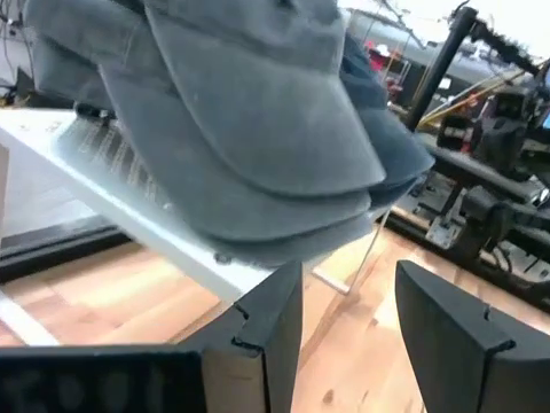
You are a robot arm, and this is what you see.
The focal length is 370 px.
(1) From the jaws, how far left or right is the grey cap @ 234,115? (in mm) Tell me briefly.
Solution: Approximately 59 mm to the left.
(2) Distance from the jaw tips to the grey cap @ 234,115 along the approach axis? (in mm) Tell me briefly.
Solution: About 123 mm along the axis.
(3) wrist cam: the grey cap @ 234,115 above or below the jaws' center line, how far
(in mm) Tell me briefly.
Solution: Looks like 33 mm up.
